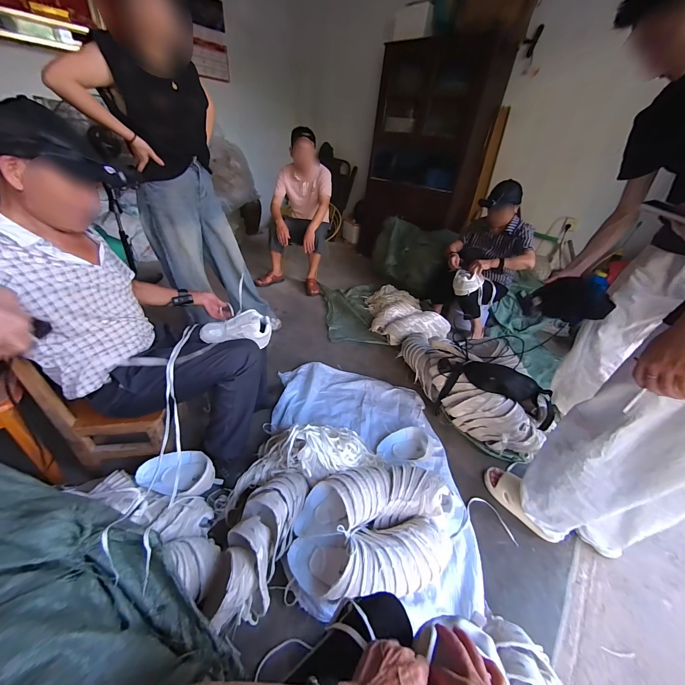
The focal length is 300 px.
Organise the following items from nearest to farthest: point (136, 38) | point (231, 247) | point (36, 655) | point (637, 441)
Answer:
1. point (36, 655)
2. point (637, 441)
3. point (136, 38)
4. point (231, 247)

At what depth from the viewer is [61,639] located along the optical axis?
49.6 centimetres

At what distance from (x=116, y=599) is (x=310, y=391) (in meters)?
1.007

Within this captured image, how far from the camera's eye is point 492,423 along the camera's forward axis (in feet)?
4.184

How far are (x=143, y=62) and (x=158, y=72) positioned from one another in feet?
0.177

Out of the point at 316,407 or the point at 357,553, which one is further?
the point at 316,407

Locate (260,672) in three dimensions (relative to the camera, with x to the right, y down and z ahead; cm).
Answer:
(-20.0, 80.1, 72.5)

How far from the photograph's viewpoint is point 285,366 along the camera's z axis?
175.4 centimetres

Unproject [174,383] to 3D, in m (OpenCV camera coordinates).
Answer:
(-0.516, 0.126, 0.920)

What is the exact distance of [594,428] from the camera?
2.505 feet

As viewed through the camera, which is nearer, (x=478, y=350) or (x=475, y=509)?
(x=475, y=509)

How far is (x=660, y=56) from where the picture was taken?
0.784m

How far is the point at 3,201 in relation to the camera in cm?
73.3

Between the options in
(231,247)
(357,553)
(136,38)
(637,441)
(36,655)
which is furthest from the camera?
(231,247)

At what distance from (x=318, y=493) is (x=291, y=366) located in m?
0.890

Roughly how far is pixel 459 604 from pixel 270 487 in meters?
0.639

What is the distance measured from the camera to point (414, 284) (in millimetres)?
2484

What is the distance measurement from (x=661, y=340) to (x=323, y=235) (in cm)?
233.7

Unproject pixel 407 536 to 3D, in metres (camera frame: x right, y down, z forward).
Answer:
(0.187, 0.561, 0.863)

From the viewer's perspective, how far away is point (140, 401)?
92.5 centimetres

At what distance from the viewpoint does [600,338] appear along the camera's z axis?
117.0 centimetres

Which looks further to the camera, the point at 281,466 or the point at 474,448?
the point at 474,448

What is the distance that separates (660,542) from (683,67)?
1.414 metres
